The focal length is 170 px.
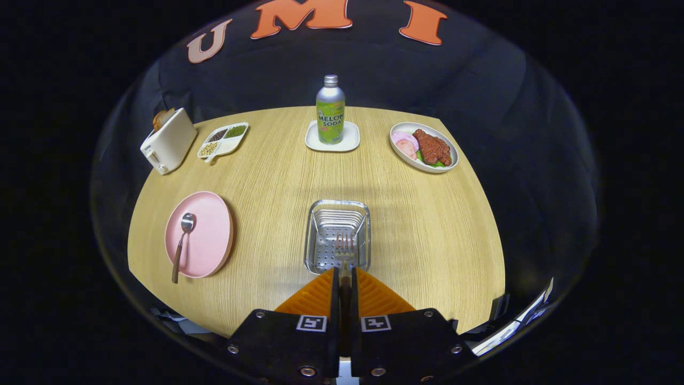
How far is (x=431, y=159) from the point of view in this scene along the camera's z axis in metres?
0.369

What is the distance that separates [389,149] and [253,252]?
1.341ft

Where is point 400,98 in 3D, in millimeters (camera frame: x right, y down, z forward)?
(213, -455, 551)

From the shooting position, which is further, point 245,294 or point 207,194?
point 207,194

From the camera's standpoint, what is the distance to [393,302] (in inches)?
3.34

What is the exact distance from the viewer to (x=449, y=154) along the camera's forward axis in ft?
1.240

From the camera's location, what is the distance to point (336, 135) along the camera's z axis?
395 millimetres

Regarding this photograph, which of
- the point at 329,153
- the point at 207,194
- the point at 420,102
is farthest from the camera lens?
the point at 420,102

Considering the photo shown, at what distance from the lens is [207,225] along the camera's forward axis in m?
0.277

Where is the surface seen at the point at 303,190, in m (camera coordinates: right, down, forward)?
(-0.086, -0.021, 0.349)

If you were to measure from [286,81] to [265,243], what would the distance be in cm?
64.9

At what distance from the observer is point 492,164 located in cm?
52.1

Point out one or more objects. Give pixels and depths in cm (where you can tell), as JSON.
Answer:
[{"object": "pink plate", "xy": [211, 235], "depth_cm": 26.8}, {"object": "divided snack dish", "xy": [223, 141], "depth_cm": 41.3}, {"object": "soda bottle", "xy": [330, 110], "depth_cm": 31.7}, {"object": "wire cutlery holder", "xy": [337, 235]}, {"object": "toaster", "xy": [168, 141]}]

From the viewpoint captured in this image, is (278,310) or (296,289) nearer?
(278,310)

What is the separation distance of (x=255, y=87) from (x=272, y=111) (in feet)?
0.578

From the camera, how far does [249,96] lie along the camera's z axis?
0.539 meters

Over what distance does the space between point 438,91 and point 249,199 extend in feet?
2.477

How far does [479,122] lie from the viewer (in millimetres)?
494
